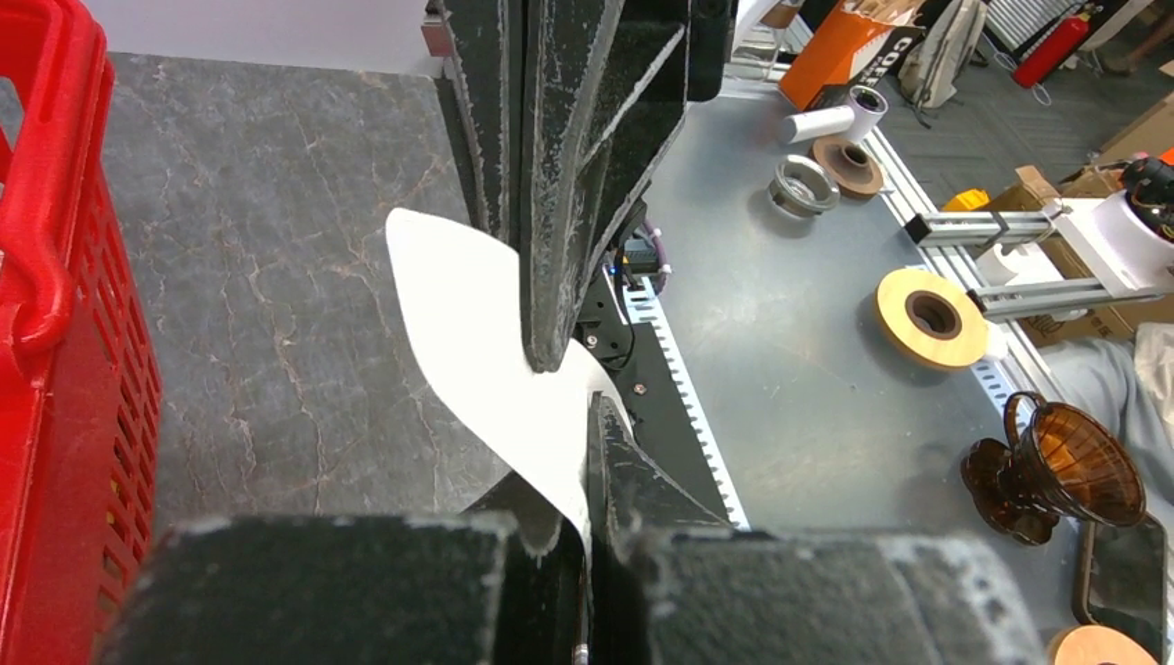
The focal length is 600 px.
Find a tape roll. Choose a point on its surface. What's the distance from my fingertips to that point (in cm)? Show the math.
Where the fingertips would meet: pixel (589, 409), depth ≈ 14.9 cm
Tape roll: pixel (931, 317), depth ≈ 62.3 cm
Ahead = object depth - fingertip depth = 62.3 - 14.9 = 47.4 cm
Right of the fingertips ≈ 35.2 cm
Down from the fingertips ≈ -3.5 cm
Total distance = sqrt(ahead^2 + right^2 + down^2) = sqrt(47.4^2 + 35.2^2 + (-3.5)^2) = 59.1 cm
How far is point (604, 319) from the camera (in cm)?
49.9
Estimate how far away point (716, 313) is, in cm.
55.6
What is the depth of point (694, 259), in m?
0.585
